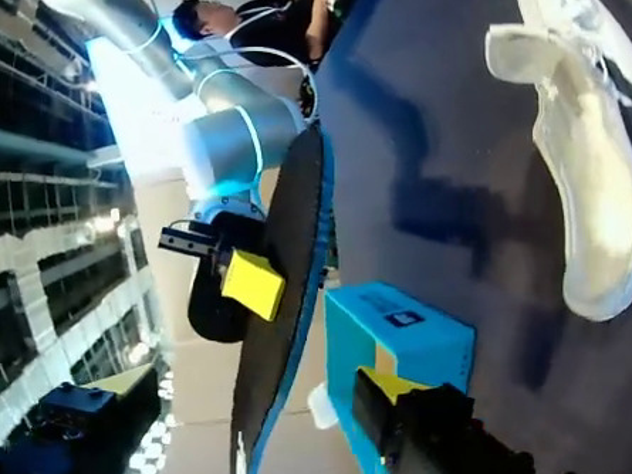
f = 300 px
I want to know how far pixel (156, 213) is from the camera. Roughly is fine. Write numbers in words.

Two hundred eleven centimetres

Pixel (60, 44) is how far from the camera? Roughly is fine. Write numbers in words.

Three hundred thirty-two centimetres

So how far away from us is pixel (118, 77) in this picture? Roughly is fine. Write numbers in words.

One hundred thirty centimetres

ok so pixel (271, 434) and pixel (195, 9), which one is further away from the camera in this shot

Pixel (271, 434)

